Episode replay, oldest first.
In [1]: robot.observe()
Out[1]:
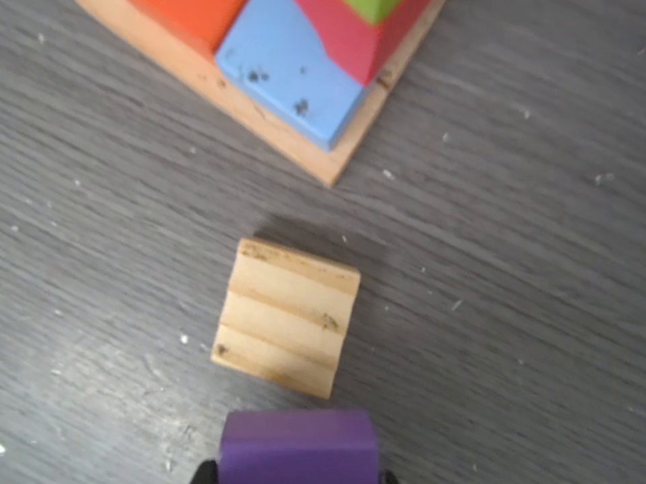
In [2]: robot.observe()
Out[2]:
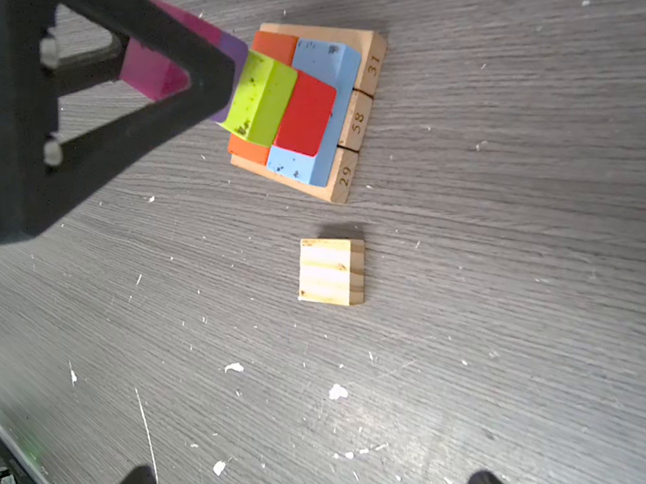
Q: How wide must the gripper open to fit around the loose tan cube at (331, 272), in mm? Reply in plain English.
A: Maybe 33 mm.
